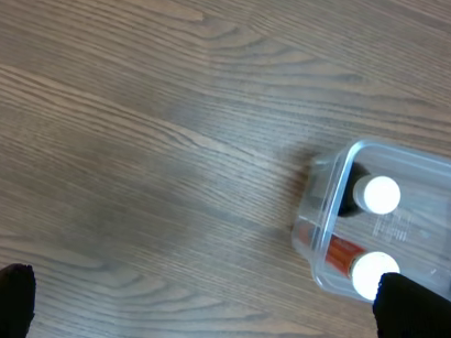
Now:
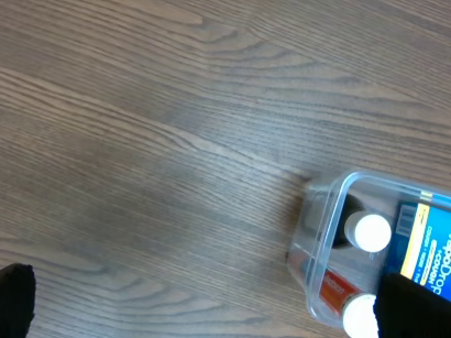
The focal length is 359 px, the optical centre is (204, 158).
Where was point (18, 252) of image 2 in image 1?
[18, 249]
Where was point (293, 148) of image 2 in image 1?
[294, 145]
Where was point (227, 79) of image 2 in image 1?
[228, 76]
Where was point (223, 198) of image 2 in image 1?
[224, 196]
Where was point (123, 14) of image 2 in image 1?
[124, 11]
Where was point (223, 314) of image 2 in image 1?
[224, 311]
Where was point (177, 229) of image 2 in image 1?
[178, 226]
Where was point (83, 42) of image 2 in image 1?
[83, 38]
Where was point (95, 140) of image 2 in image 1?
[95, 137]
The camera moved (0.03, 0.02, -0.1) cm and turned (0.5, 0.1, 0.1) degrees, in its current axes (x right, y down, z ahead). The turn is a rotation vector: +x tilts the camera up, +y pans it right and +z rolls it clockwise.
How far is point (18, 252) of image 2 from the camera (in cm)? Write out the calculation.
In image 1: (18, 249)
Lens distortion: small
With the camera's turn undone = (18, 249) rotated by (-0.5, -0.1, -0.1) degrees = (17, 253)
Parallax in x = 17 - 18 = -1 px, too small to triangulate
Depth ~ 36.5 cm
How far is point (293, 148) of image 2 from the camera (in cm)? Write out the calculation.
In image 1: (294, 145)
Lens distortion: small
With the camera's turn undone = (294, 145) rotated by (-0.5, -0.1, -0.1) degrees = (293, 148)
Parallax in x = 293 - 293 = 0 px, too small to triangulate
Depth ~ 39.0 cm
